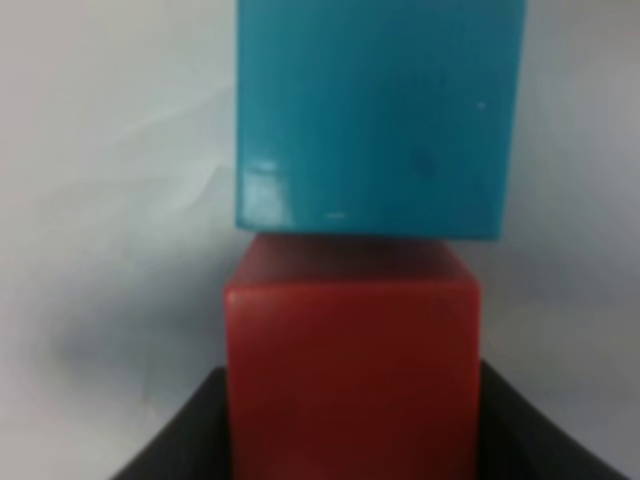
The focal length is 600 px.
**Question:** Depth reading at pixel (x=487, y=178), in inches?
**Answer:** 3

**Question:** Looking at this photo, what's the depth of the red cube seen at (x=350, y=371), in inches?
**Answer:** 4

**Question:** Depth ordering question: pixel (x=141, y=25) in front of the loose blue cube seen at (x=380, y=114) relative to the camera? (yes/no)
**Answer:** No

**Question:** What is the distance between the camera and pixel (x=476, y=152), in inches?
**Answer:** 3

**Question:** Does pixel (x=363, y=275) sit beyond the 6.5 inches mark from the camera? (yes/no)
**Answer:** No

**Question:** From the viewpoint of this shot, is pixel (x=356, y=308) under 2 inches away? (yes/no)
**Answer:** No

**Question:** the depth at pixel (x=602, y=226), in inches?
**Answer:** 5

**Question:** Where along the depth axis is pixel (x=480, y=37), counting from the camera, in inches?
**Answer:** 3

